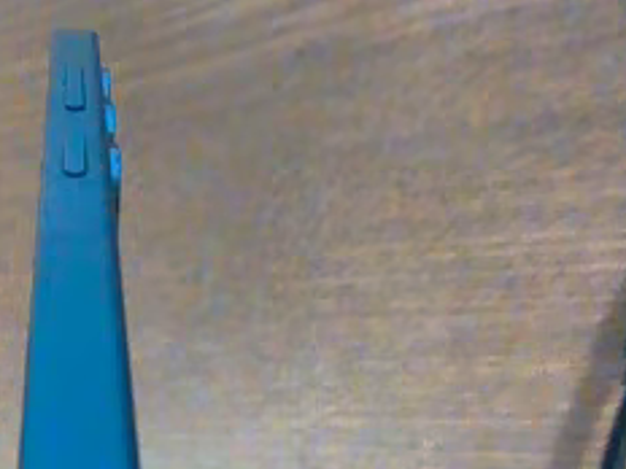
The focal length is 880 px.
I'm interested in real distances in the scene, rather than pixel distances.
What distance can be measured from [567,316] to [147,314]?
0.115 m

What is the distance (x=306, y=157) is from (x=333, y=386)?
0.061m

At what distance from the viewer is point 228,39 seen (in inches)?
10.14

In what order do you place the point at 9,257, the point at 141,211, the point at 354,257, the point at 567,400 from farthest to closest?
the point at 9,257 > the point at 141,211 > the point at 354,257 > the point at 567,400

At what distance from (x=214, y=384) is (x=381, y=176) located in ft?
0.237

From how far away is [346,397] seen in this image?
0.749 ft

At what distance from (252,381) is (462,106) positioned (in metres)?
0.087

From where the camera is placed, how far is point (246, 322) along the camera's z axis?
24.4cm

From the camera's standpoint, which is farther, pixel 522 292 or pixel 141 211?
pixel 141 211

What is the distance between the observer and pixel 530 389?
0.689ft

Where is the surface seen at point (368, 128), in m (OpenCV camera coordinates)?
(0.012, -0.027, 0.235)

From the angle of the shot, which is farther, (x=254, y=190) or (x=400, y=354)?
(x=254, y=190)

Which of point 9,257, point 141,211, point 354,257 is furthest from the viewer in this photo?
point 9,257

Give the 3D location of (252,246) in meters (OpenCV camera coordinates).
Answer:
(-0.017, 0.003, 0.246)

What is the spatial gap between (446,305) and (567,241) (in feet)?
0.097

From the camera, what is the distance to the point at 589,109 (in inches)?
8.37

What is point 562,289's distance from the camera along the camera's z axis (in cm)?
21.0

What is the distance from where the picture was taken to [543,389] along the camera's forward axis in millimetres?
209

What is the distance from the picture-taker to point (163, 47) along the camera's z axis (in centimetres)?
26.8

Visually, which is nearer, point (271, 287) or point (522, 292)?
point (522, 292)

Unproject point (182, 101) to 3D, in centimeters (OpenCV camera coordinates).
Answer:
(-3.9, -4.0, 26.3)

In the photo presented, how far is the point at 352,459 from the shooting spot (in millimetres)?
225

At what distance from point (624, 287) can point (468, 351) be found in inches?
1.38
